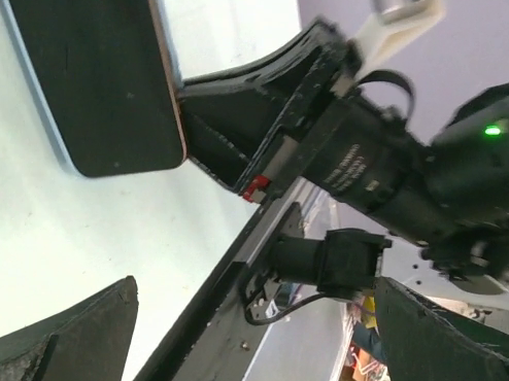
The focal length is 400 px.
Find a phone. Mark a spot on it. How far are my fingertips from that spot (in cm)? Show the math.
Where the fingertips would meet: at (254, 287), depth ≈ 14.9 cm
Phone: at (96, 53), depth ≈ 21.6 cm
Forward = object depth - fingertip depth = 21.6 - 14.9 = 6.7 cm
Right of the fingertips ≈ -8.6 cm
Down from the fingertips ≈ -11.8 cm
Total distance = √(forward² + right² + down²) = √(6.7² + (-8.6)² + (-11.8)²) = 16.1 cm
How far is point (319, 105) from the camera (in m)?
0.206
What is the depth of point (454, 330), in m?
0.093
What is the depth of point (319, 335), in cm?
81.2
